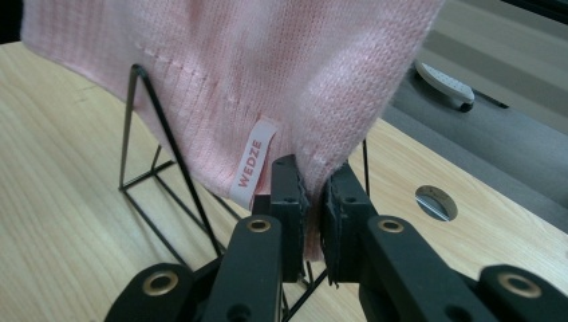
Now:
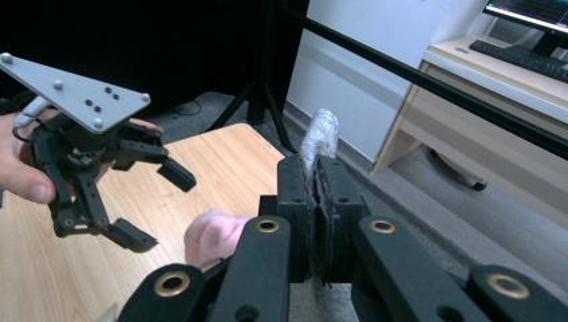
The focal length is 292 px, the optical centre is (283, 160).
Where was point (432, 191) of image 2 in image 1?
[418, 115]
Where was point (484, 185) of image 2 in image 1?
[471, 105]
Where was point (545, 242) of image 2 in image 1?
[531, 156]
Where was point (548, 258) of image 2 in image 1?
[534, 171]
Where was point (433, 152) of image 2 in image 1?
[417, 75]
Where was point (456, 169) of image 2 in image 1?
[442, 91]
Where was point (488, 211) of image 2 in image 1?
[475, 131]
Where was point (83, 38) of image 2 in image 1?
out of view
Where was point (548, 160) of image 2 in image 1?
[554, 57]
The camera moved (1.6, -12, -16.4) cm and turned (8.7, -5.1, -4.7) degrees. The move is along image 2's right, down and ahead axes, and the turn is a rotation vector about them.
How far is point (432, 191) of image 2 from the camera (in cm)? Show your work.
In image 1: (418, 115)
Lens distortion: small
With the camera's turn undone = (418, 115) rotated by (-8.7, 5.1, 4.7) degrees = (451, 171)
Disparity in y = 171 - 191 = -20 px
Pixels from centre = 171 - 160 = 11 px
Depth = (focal length × move down - pixels from centre × move ahead) / disparity = (292 × (-12) - 11 × (-16.4)) / (-20) = (-3504 - (-180.4)) / (-20) = -3323.6 / (-20) = 166.2 cm
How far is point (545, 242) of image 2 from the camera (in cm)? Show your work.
In image 1: (531, 156)
Lens distortion: small
With the camera's turn undone = (531, 156) rotated by (-8.7, 5.1, 4.7) degrees = (582, 226)
Disparity in x = 582 - 545 = 37 px
Pixels from centre = 582 - 283 = 299 px
Depth = (focal length × move right - pixels from centre × move ahead) / disparity = (292 × 1.6 - 299 × (-16.4)) / 37 = (467.2 - (-4903.6)) / 37 = 5370.8 / 37 = 145.2 cm
